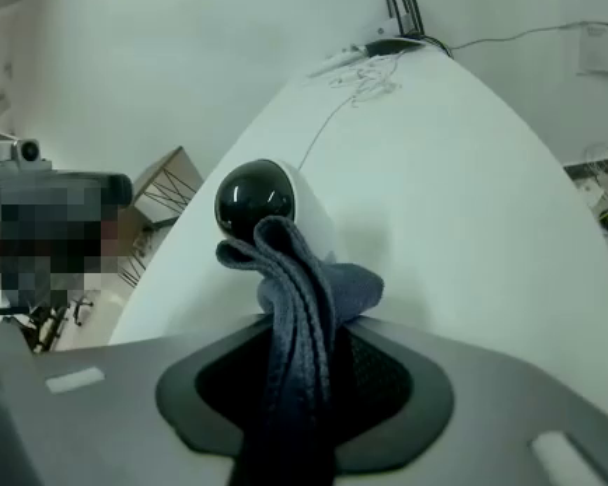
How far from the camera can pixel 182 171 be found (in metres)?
1.469

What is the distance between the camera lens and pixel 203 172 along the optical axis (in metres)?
1.486

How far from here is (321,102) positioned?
17.34 inches

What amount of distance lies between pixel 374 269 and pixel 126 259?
121.55 inches

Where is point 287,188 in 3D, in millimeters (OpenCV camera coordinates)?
(-10, -33, 124)

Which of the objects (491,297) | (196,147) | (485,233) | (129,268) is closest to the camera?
(491,297)

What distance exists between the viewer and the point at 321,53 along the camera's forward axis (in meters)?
0.697

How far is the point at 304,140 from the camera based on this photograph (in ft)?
1.169

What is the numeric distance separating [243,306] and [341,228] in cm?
12.6

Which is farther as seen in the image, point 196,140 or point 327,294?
point 196,140

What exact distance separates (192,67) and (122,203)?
47.46 inches

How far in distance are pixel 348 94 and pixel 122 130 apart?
5.861 feet

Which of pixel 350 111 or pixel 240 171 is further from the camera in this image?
pixel 350 111

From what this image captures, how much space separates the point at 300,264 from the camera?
10.2cm

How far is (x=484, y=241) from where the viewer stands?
0.449 ft

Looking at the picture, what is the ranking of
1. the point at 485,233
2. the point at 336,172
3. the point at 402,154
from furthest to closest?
the point at 336,172, the point at 402,154, the point at 485,233

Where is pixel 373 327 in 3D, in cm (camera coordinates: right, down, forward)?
(3.1, 3.9, 9.2)

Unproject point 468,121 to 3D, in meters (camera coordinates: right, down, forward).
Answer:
(0.215, -0.151, 0.203)

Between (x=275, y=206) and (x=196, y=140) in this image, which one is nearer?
(x=275, y=206)

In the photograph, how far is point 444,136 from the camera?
20.9 centimetres

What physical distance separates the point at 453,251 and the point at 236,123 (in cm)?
127.5

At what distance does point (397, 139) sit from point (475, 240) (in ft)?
0.567

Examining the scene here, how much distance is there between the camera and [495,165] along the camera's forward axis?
0.159m
